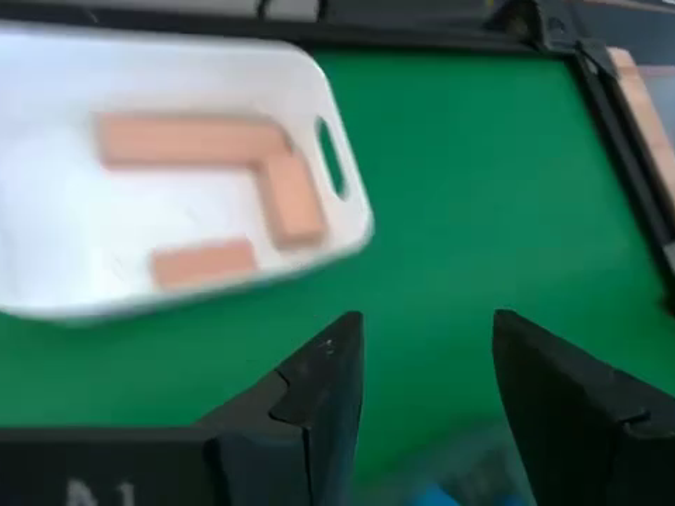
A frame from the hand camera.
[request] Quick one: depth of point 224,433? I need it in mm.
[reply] Maybe 37 millimetres.
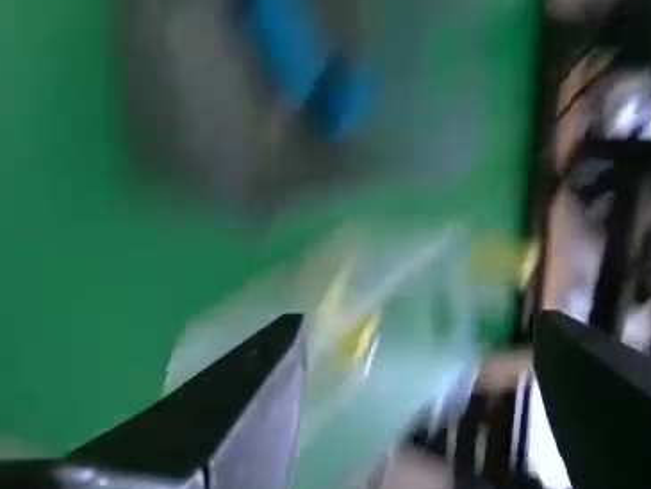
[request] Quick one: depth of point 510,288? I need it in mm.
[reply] Maybe 688 millimetres.
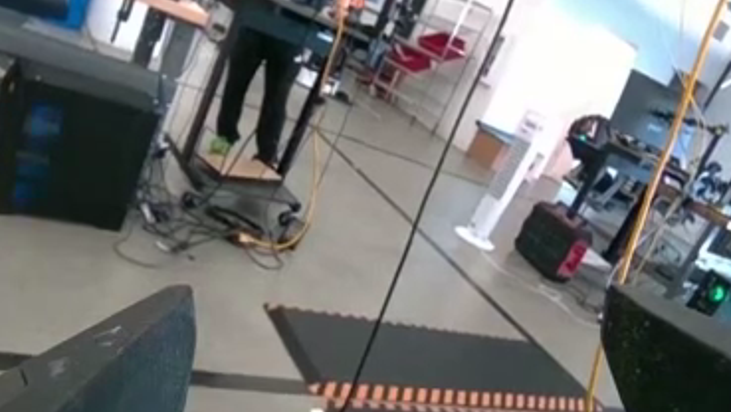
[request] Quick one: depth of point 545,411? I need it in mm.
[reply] Maybe 2438 millimetres.
